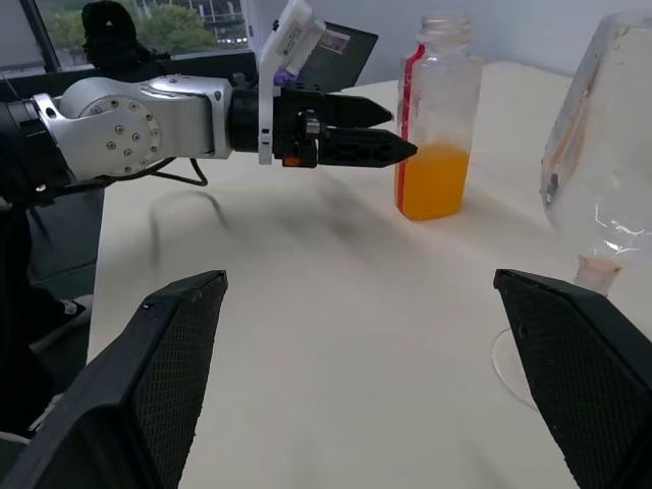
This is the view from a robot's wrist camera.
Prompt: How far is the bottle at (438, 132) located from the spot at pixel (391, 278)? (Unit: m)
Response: 0.117 metres

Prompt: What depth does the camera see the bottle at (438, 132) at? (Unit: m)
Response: 0.304 metres

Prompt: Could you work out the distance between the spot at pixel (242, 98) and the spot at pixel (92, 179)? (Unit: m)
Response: 0.125 metres

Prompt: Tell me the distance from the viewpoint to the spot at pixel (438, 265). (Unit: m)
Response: 0.296 metres

